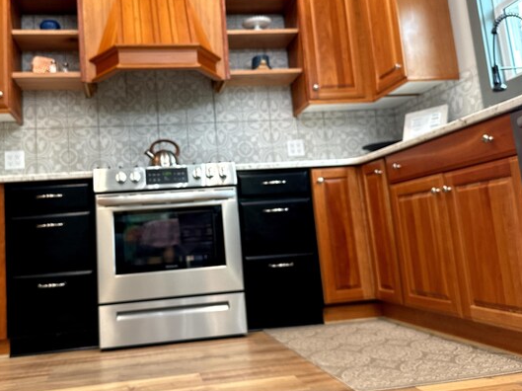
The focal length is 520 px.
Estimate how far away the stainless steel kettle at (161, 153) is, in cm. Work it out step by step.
Edge pixels: (144, 152), (179, 152)
True span ≈ 20.9 cm
Apparent span = 179 - 144 = 35 px
Distance from the camera = focal length * true span / apparent span = 520 * 20.9 / 35 = 310.5 cm
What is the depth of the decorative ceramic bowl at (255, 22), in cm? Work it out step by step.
Edge pixels: (242, 23), (271, 22)
True span ≈ 18.7 cm
Apparent span = sqrt((271 - 242)^2 + (23 - 22)^2) = 29 px
Distance from the camera = focal length * true span / apparent span = 520 * 18.7 / 29 = 335.3 cm
